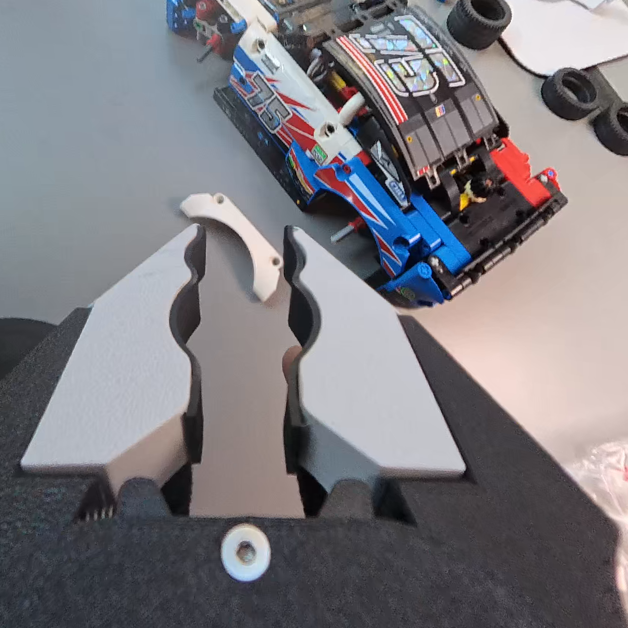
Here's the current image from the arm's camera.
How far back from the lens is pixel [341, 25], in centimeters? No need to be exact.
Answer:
about 20 cm
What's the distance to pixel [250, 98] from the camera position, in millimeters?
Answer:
about 236 mm
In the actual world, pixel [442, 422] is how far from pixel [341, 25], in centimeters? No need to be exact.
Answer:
about 21 cm
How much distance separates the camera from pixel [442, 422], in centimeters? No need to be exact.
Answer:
about 8 cm
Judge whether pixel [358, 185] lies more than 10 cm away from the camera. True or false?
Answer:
true
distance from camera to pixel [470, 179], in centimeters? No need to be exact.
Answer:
about 23 cm
